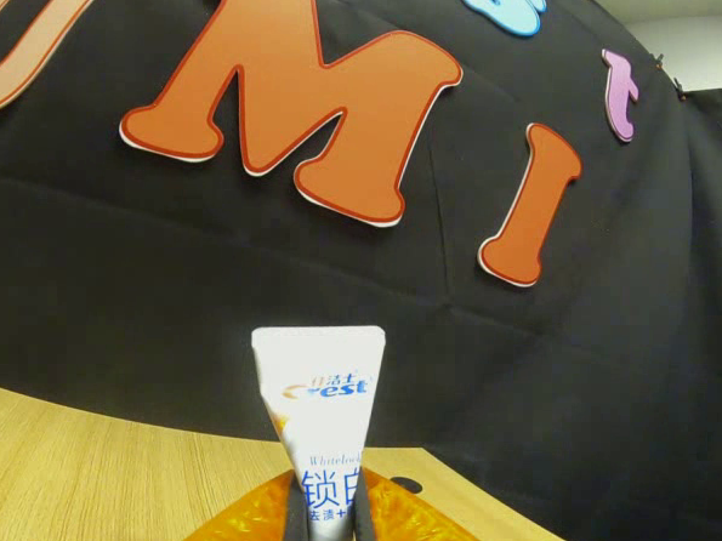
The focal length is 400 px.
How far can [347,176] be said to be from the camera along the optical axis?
1.562ft

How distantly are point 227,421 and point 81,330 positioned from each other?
0.833ft

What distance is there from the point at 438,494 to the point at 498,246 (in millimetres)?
458

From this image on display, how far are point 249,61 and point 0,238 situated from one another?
0.388 meters

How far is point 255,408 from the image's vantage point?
1.658ft

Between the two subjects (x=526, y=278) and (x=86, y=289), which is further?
(x=526, y=278)

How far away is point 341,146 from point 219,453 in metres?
0.503

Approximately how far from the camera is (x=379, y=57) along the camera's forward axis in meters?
0.463

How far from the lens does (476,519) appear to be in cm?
45.3

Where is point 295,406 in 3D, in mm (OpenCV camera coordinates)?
(-19, 46, 107)

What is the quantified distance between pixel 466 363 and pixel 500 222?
0.265 meters

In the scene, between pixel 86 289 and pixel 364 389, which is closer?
pixel 364 389

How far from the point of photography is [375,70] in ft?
1.523

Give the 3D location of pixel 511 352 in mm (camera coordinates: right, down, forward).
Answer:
(274, 161, 649)

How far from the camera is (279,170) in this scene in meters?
0.445

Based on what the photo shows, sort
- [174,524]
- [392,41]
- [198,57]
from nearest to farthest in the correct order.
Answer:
[174,524] < [198,57] < [392,41]

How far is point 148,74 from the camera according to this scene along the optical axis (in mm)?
352

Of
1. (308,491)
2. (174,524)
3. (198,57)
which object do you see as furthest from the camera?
(198,57)

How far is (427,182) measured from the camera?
52.8 centimetres

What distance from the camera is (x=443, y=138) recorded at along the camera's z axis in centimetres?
52.6

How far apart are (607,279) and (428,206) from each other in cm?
49.3

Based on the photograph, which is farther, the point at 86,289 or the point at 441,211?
the point at 441,211

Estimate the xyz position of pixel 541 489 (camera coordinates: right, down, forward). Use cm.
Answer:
(42.5, 53.7, 67.3)
